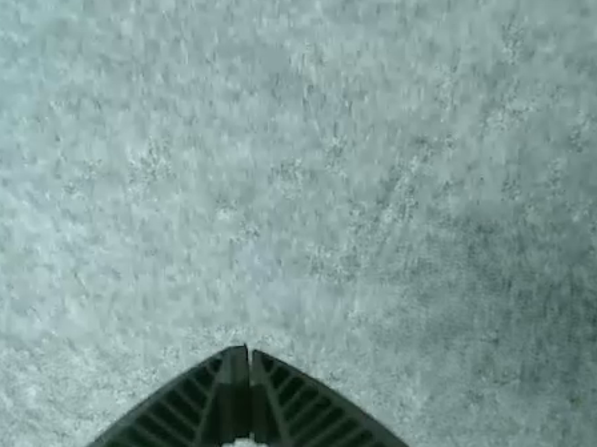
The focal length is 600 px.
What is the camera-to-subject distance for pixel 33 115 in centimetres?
27.6

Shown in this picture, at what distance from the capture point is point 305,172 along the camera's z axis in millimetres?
264

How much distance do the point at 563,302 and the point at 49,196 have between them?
0.228 m

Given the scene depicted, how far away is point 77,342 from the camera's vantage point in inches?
10.38

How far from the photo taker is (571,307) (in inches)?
9.89

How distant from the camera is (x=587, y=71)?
0.261 m

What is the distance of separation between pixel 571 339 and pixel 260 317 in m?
0.130

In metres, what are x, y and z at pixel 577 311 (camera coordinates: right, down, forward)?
(0.116, 0.037, 0.251)

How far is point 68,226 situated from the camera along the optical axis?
0.270 m

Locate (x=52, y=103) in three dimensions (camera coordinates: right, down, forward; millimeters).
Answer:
(-112, -55, 276)

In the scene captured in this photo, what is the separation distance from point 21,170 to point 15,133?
17 mm

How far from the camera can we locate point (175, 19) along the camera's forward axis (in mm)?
276

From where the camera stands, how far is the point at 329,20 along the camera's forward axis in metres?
0.270

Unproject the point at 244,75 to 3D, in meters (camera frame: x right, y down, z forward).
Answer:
(-0.024, -0.066, 0.271)

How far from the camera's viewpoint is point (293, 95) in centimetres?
26.8

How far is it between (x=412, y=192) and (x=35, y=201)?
0.169m

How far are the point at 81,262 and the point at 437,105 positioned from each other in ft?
0.560

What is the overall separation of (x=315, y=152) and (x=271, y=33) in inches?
2.22
